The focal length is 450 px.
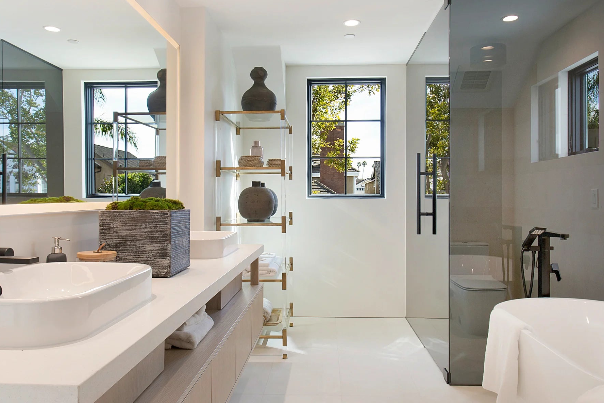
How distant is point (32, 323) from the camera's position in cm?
89

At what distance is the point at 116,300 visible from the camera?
3.62 feet

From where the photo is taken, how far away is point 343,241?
430 centimetres

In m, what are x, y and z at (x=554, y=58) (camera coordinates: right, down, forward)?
(1.51, -0.85, 2.70)

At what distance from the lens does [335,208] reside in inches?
169

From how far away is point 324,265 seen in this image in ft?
14.1

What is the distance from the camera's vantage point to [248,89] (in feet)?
12.0

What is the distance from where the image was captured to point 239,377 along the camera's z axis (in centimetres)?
247

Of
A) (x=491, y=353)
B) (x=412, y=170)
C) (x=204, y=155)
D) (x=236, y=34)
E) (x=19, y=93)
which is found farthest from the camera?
(x=412, y=170)

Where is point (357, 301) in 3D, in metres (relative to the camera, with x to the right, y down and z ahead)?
(0.53, 0.95, 4.30)

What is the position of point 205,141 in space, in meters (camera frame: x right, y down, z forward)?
(-0.62, -0.38, 2.89)

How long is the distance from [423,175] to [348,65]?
4.60 ft

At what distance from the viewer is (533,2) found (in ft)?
8.92

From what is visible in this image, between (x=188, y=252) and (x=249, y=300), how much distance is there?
0.64 metres

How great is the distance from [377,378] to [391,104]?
8.23ft

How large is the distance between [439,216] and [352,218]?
1.23 metres

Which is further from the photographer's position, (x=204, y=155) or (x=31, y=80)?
(x=204, y=155)

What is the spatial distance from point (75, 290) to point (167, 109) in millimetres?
1369

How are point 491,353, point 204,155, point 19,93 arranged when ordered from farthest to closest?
point 204,155, point 491,353, point 19,93

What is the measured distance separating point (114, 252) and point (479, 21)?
95.3 inches

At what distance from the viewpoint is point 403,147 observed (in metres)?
4.26

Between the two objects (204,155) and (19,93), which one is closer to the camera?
(19,93)

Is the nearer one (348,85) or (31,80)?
(31,80)
